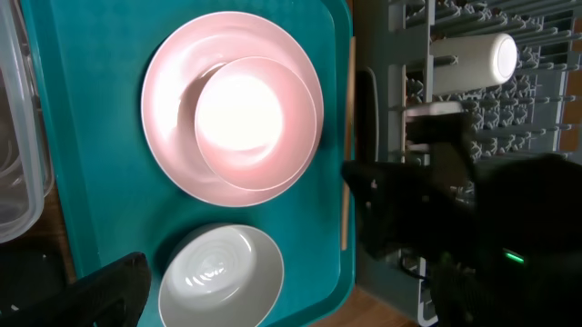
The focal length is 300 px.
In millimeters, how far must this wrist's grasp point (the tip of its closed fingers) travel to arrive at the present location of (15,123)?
158

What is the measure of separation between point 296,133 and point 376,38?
15.4cm

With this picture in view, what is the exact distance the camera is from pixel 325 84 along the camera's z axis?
35.6 cm

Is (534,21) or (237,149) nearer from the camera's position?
(237,149)

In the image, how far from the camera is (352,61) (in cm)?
35.8

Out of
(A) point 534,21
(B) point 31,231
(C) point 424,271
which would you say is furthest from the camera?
(A) point 534,21

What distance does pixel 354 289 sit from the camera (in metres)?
0.427

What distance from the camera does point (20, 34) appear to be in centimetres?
20.9

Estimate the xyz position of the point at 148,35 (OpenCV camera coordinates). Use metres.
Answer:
(-0.125, -0.112, 0.256)

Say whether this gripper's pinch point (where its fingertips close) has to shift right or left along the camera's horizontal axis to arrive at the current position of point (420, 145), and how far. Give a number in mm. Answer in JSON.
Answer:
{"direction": "right", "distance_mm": 102}

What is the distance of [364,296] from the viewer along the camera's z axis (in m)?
0.439

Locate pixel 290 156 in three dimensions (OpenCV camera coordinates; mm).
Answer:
(-2, -8, 309)

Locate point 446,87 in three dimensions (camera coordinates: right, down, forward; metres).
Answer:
(0.203, -0.101, 0.386)

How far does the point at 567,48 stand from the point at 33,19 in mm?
827

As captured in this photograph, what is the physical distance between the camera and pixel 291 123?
1.036ft

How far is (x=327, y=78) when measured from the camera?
357 mm

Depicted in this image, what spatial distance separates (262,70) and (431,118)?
0.507 feet

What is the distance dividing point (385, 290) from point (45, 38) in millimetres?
439

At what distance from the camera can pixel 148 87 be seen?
24.5 cm

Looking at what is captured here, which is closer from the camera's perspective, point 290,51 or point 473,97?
point 290,51

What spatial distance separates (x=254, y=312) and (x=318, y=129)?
207mm

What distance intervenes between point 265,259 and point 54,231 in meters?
0.189

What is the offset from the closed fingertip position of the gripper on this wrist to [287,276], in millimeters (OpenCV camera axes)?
(-4, 105, 270)

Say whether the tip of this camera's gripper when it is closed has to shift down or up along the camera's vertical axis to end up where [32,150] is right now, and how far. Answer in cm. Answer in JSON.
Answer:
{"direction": "up", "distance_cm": 4.1}

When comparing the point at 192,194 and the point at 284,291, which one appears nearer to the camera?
the point at 192,194

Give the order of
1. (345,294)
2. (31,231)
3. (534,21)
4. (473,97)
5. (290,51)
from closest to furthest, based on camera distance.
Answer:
(31,231), (290,51), (345,294), (473,97), (534,21)

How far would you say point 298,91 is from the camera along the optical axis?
29.0cm
